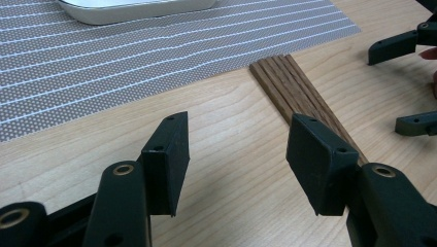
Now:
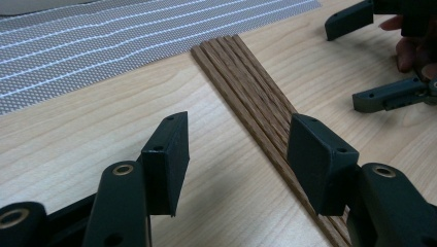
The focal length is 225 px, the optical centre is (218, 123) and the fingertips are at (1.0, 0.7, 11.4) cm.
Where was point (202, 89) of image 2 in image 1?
[260, 102]
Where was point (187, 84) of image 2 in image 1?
[247, 97]
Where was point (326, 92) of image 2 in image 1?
[369, 113]
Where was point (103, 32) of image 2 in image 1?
[173, 44]
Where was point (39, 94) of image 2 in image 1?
[105, 102]
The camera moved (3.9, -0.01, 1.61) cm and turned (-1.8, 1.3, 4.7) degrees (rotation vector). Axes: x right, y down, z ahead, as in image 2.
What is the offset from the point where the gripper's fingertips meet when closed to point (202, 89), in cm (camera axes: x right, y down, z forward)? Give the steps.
Match in image 1: (260, 102)
Lens distortion: small
With the camera's turn undone = (260, 102) rotated by (1.8, -1.3, -4.7) degrees = (253, 92)
Disparity in x = 253 - 202 = 51 px
Pixels from centre = 253 - 218 = 35 px
Depth = (focal length * move right - pixels from centre * move ahead) / disparity = (225 * 3.9 - 35 * 1.61) / 51 = (877.5 - 56.35) / 51 = 821.15 / 51 = 16.1 cm
Right of the camera = (x - centre x) * depth / focal length = (202 - 218) * 16.1 / 225 = -1.1 cm
Down from the camera = (y - centre y) * depth / focal length = (89 - 123) * 16.1 / 225 = -2.4 cm
From the fingertips = (right, down, depth) - fingertips = (-1.1, -2.4, 16.1) - (1.0, 0.7, 11.4) = (-2.1, -3.1, 4.7) cm
If I closed now, would that point be between the fingertips? no
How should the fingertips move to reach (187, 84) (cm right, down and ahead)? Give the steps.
Match in image 1: (247, 97)
Lens distortion: small
With the camera's turn undone = (247, 97) rotated by (1.8, -1.3, -4.7) degrees = (239, 88)
Disparity in x = 239 - 187 = 52 px
Pixels from centre = 239 - 218 = 21 px
Depth = (focal length * move right - pixels from centre * move ahead) / disparity = (225 * 3.9 - 21 * 1.61) / 52 = (877.5 - 33.81) / 52 = 843.69 / 52 = 16.2 cm
Right of the camera = (x - centre x) * depth / focal length = (187 - 218) * 16.2 / 225 = -2.2 cm
Down from the camera = (y - centre y) * depth / focal length = (84 - 123) * 16.2 / 225 = -2.8 cm
From the fingertips = (right, down, depth) - fingertips = (-2.2, -2.8, 16.2) - (1.0, 0.7, 11.4) = (-3.2, -3.5, 4.8) cm
If I closed now, would that point be between the fingertips? no
